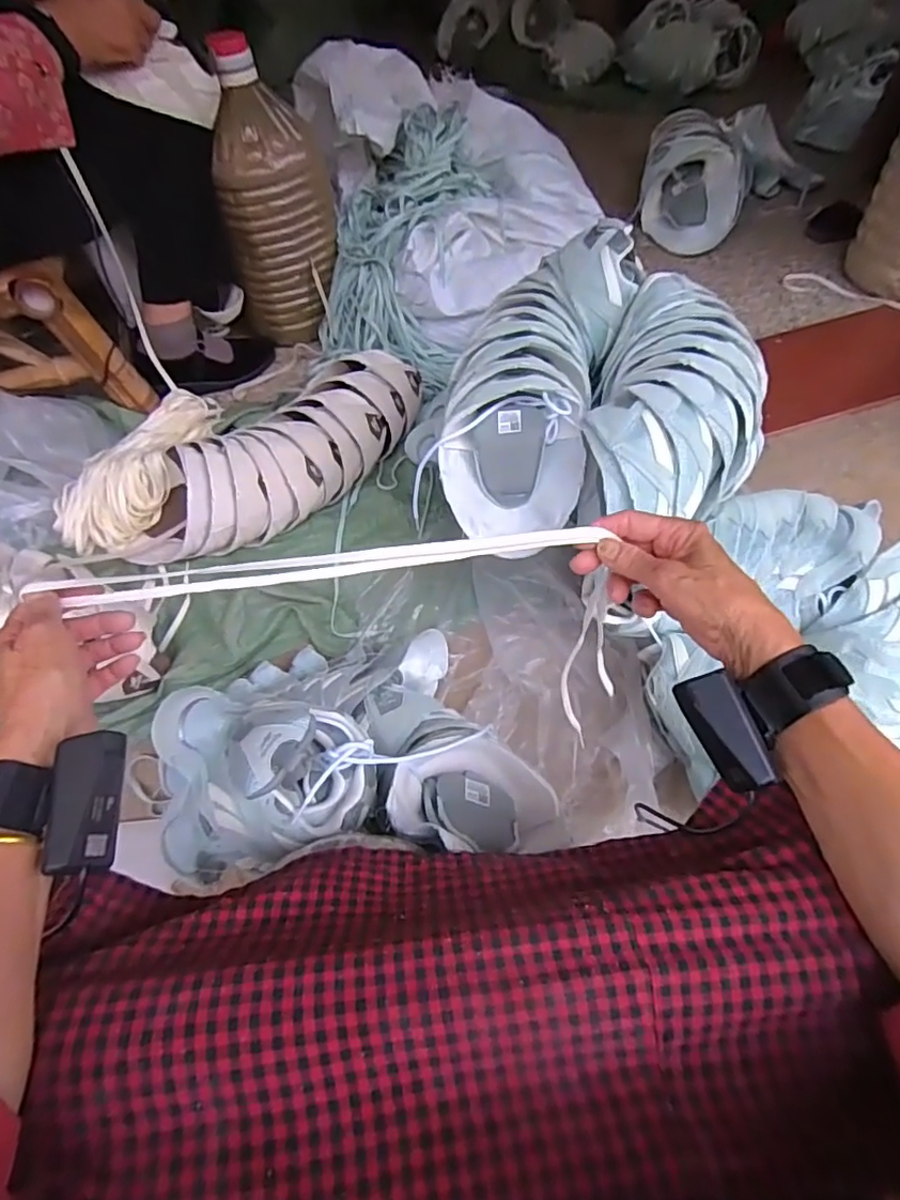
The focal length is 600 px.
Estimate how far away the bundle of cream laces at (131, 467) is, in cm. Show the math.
Endpoints: (204, 398), (77, 553)
Physical size ≈ 30.6 cm
Size in the image = √((204 - 77)² + (553 - 398)²) = 200 px
Depth = focal length · physical size / size in the image = 600 · 30.6 / 200 = 91.8 cm
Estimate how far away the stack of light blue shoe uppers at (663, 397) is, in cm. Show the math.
Endpoints: (676, 273), (676, 517)
Physical size ≈ 26.8 cm
Size in the image = 517 - 273 = 244 px
Depth = focal length · physical size / size in the image = 600 · 26.8 / 244 = 65.9 cm
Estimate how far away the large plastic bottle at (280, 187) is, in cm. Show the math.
Endpoints: (232, 29), (312, 341)
Physical size ≈ 54.0 cm
Size in the image = √((312 - 232)² + (341 - 29)²) = 322 px
Depth = focal length · physical size / size in the image = 600 · 54.0 / 322 = 100.6 cm
